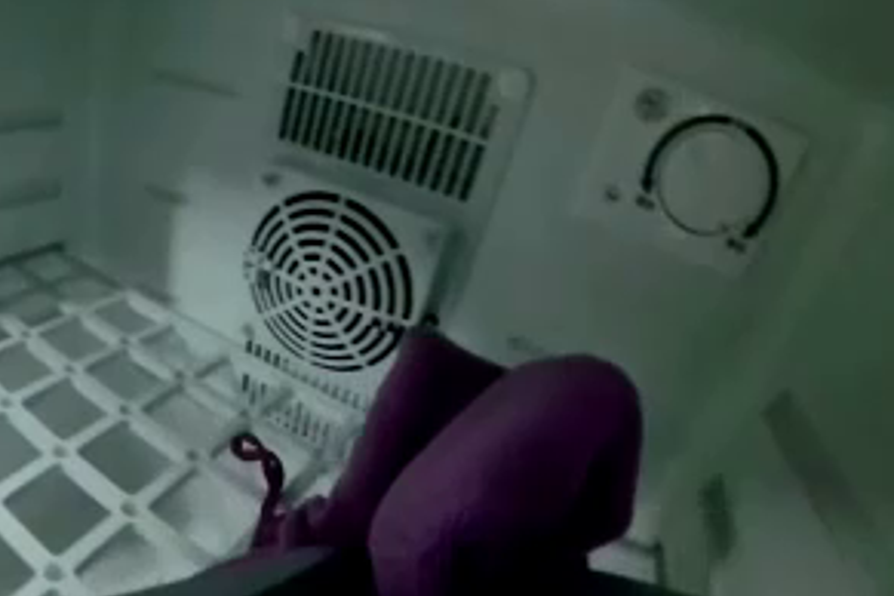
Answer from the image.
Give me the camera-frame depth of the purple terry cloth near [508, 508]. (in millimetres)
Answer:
84mm
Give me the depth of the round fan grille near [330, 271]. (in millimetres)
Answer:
183mm
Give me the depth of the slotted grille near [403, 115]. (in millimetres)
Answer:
155mm
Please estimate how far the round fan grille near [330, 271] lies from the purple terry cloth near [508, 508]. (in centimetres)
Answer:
12.5cm
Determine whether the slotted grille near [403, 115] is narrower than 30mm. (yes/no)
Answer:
no
